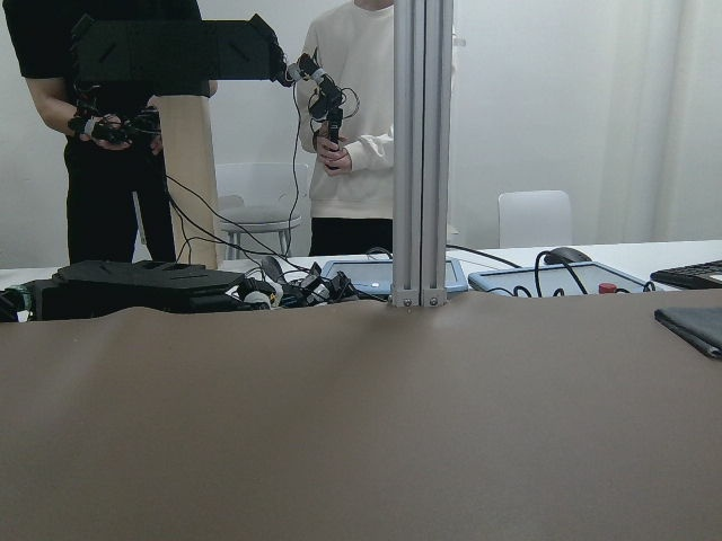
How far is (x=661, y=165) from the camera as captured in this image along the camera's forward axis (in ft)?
7.622

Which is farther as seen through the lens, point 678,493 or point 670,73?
point 670,73

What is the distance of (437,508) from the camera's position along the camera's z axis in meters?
0.315

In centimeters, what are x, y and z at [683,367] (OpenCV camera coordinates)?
(30.0, 8.8, 48.8)

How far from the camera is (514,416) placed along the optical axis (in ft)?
1.355

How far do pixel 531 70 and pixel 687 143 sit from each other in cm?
74.2

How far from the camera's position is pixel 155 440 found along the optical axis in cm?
39.0

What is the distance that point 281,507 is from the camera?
1.045 feet

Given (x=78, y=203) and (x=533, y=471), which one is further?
(x=78, y=203)

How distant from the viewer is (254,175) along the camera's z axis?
93.67 inches

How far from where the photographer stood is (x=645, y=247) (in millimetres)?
1348

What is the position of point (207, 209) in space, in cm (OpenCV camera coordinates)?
(-35.5, -14.9, 120.6)

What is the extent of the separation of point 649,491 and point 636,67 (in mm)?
2462

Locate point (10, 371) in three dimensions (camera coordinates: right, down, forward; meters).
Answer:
(-0.339, 0.094, 0.504)

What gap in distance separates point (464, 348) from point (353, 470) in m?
0.221

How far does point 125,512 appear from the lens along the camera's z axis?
316 mm

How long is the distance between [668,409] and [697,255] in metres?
1.025

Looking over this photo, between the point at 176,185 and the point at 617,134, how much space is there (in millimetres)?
2108

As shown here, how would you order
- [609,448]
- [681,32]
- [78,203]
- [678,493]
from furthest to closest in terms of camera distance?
[681,32] → [78,203] → [609,448] → [678,493]

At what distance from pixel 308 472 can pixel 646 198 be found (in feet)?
8.100

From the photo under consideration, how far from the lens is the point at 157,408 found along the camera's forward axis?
433mm

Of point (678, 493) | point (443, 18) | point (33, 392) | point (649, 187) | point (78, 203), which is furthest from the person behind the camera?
point (649, 187)

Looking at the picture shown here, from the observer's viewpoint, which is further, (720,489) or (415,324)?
(415,324)
